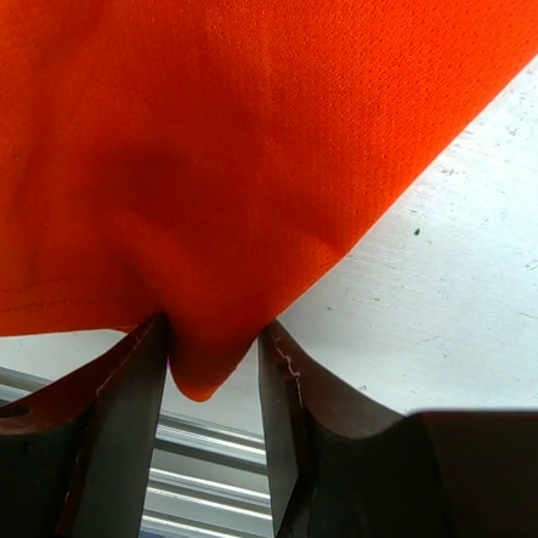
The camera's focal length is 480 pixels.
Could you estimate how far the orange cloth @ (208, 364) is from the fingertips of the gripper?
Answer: approx. 0.012 metres
